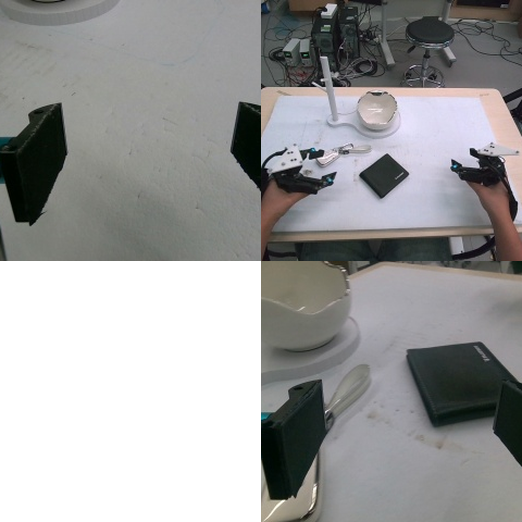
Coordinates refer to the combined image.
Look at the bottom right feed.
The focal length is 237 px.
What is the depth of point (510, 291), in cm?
45.7
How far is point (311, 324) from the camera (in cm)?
25.3
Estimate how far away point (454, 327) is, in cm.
35.5
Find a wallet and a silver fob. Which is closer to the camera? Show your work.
Wallet: at (460, 380), depth ≈ 23.6 cm
Silver fob: at (307, 502), depth ≈ 15.2 cm
Compare the depths: 15.2 < 23.6
Closer: silver fob
